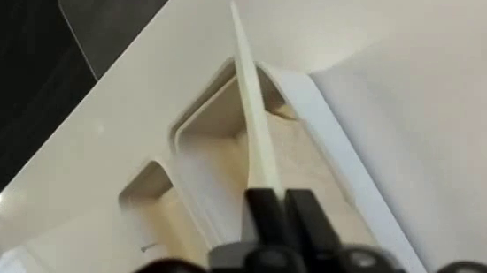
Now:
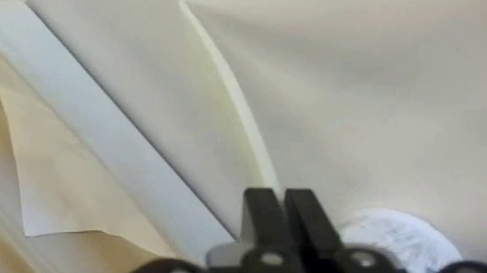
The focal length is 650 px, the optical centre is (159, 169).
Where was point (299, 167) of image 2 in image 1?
out of view
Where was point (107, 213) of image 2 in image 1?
hidden
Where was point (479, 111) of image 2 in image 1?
out of view
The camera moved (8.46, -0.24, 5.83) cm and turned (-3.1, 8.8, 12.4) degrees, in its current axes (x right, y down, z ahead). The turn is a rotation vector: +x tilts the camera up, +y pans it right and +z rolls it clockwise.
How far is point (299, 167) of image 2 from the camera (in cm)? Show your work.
Match in image 1: out of view, so can't triangulate
Depth by eye ≈ 28.5 cm
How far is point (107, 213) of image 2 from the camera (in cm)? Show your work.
Match in image 1: hidden, so can't triangulate
Depth by eye ≈ 40.1 cm
